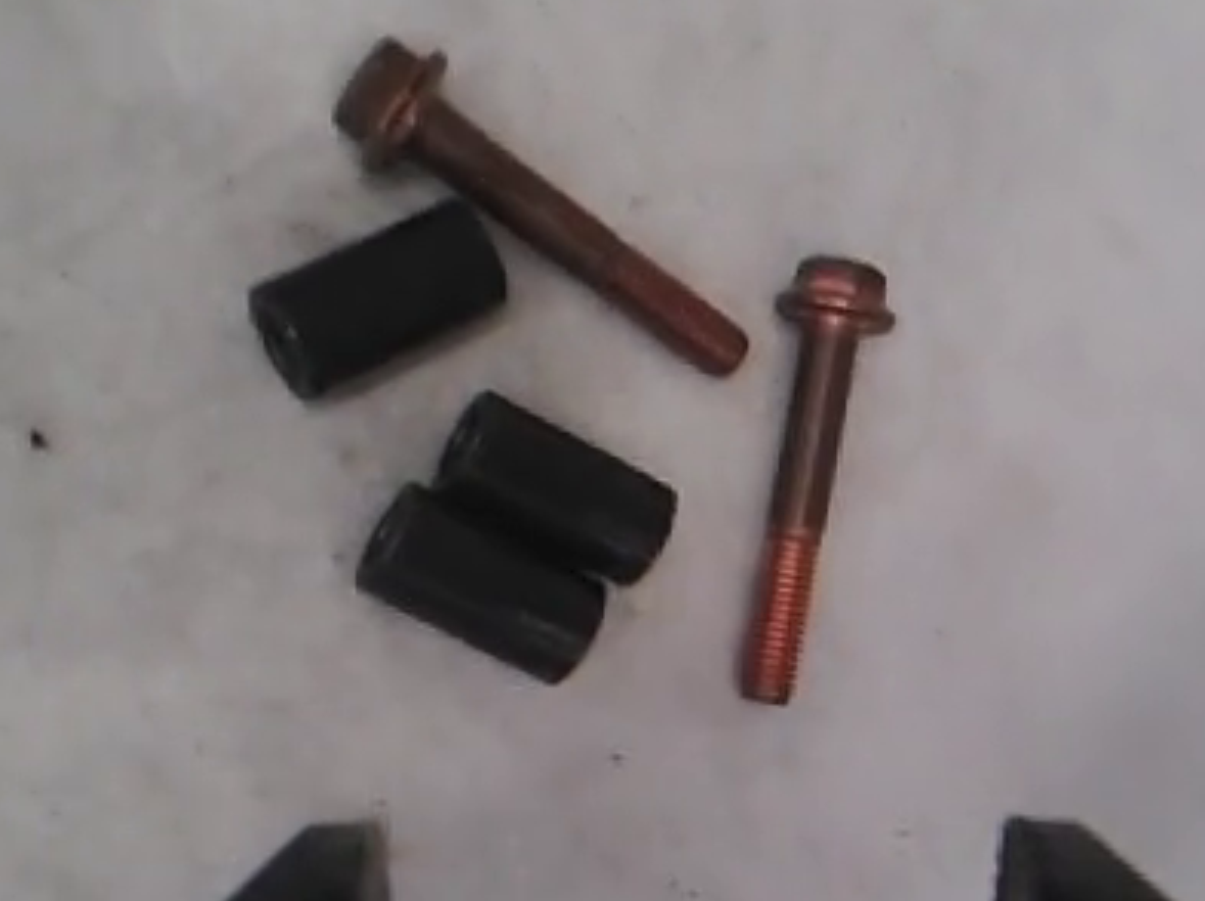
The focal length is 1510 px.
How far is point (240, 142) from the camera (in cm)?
22.7
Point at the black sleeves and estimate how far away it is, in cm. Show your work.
Location: (556, 485)
Opposite edges: (454, 433), (661, 548)
Apparent size = sqrt((661 - 454)**2 + (548 - 433)**2) = 237 px
Real size ~ 3.6 cm
Distance = focal length * real size / apparent size = 1510 * 3.6 / 237 = 22.9 cm
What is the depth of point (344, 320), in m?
0.214
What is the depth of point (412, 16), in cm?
24.0
